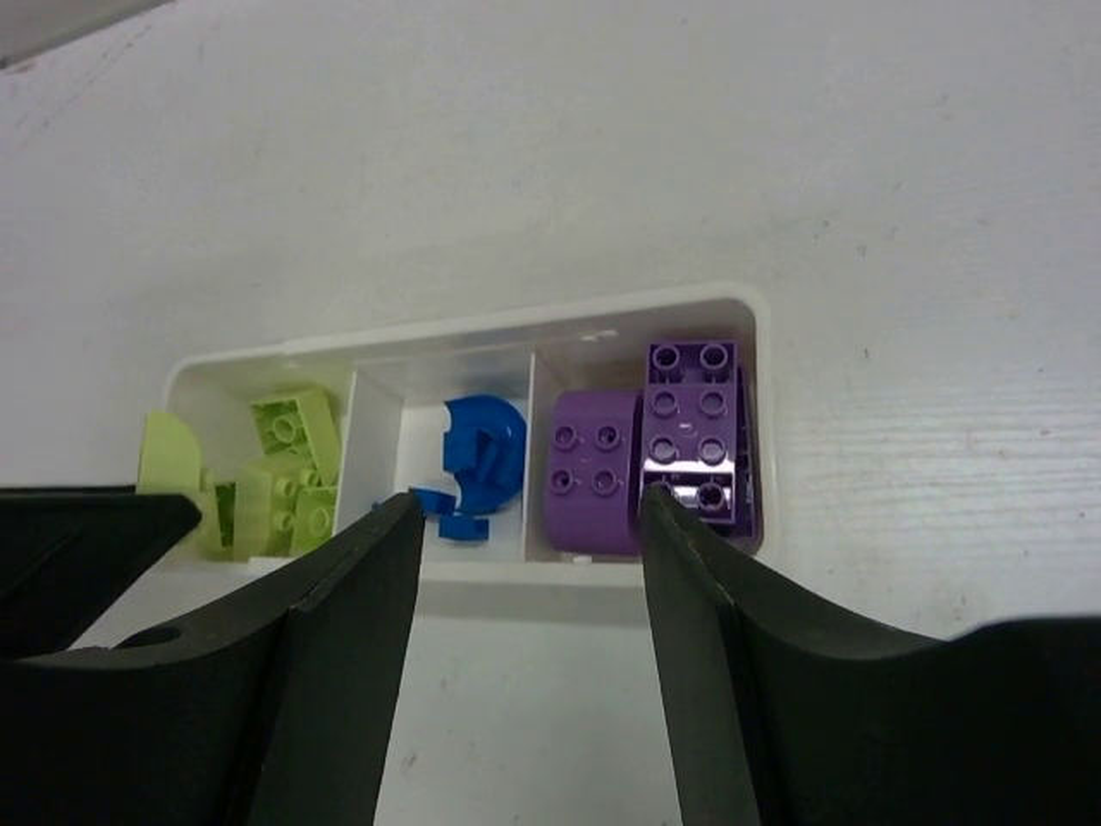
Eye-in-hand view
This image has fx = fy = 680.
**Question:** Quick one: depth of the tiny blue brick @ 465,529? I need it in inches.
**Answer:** Approximately 11.1 inches.

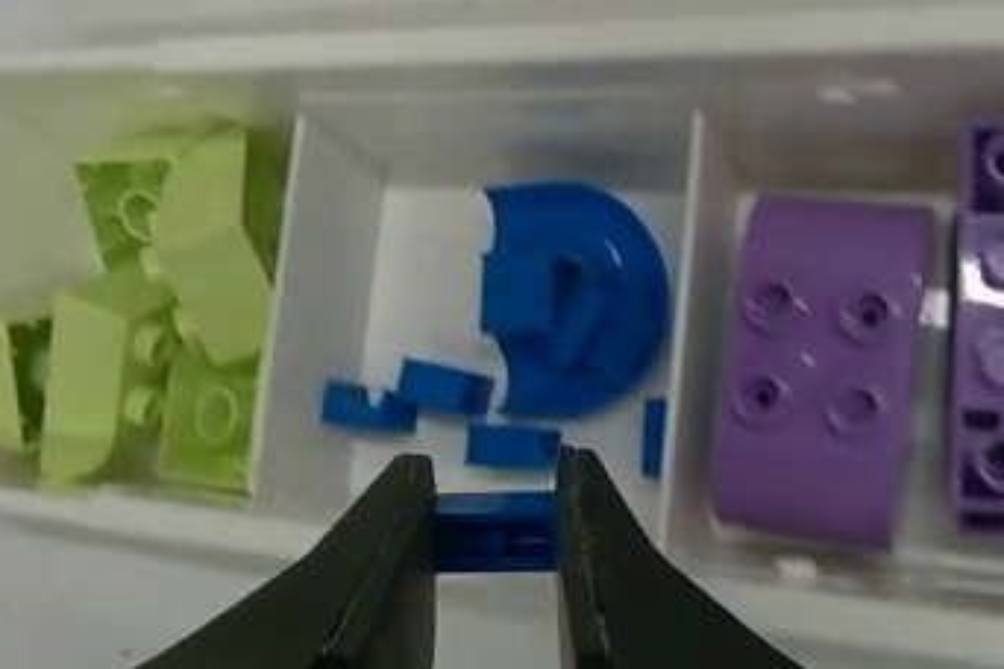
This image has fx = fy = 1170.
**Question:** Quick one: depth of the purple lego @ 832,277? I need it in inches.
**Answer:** Approximately 7.8 inches.

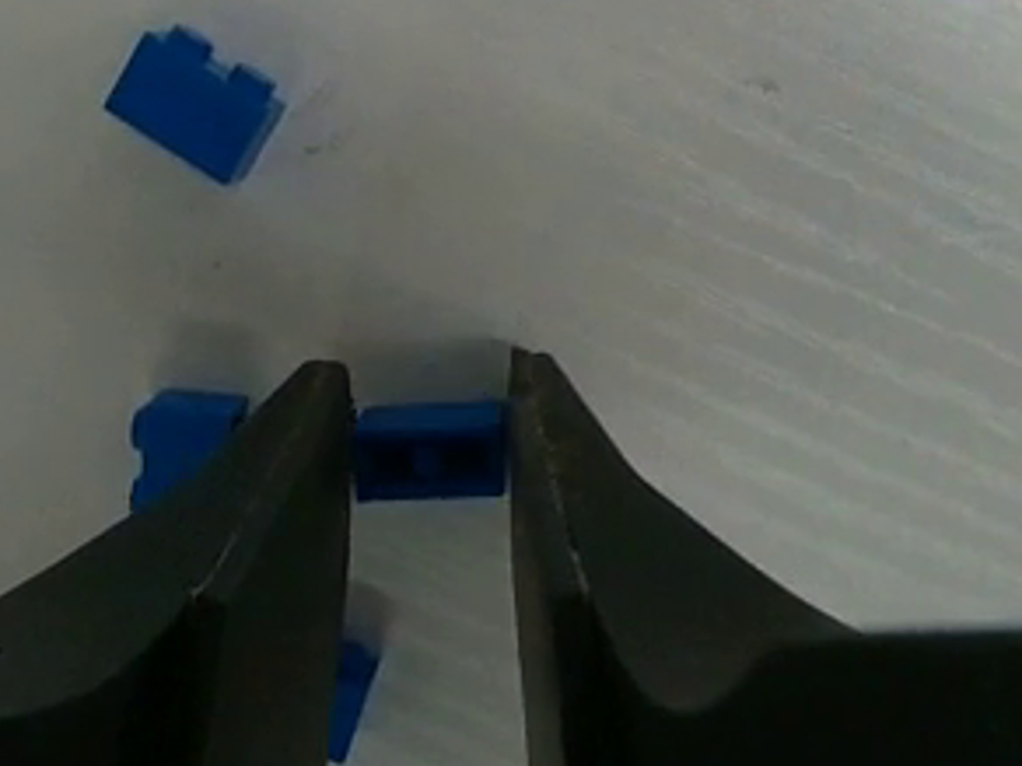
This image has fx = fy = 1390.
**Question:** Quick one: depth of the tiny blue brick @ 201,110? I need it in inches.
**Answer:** Approximately 5.8 inches.

